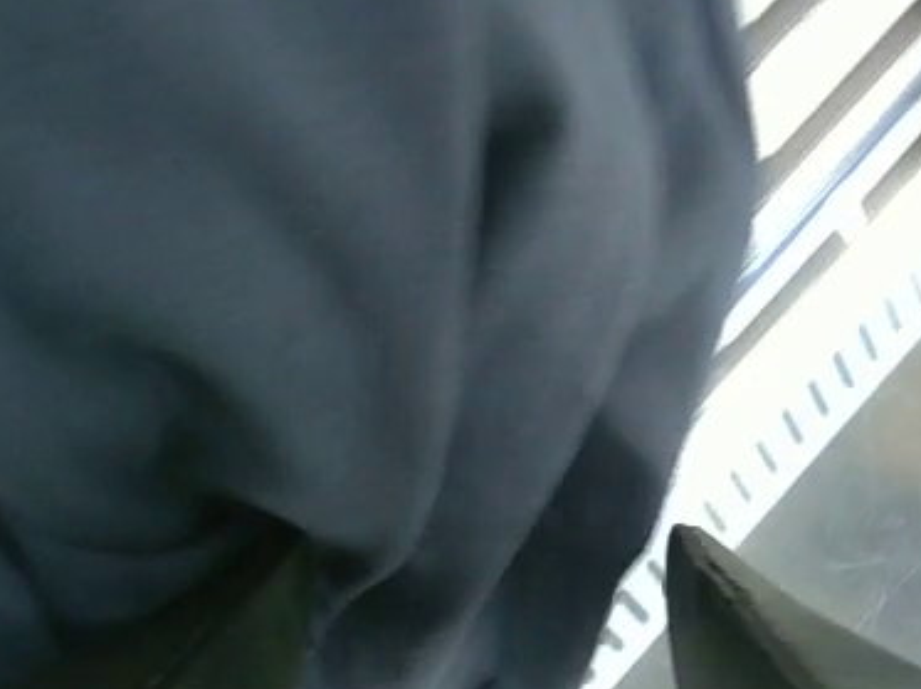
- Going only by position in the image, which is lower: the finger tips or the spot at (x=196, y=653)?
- the spot at (x=196, y=653)
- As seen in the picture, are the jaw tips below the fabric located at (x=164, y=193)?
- yes
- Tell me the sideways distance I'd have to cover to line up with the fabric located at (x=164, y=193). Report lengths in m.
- 0.035 meters left
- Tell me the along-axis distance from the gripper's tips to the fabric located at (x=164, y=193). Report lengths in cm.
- ~0.6 centimeters
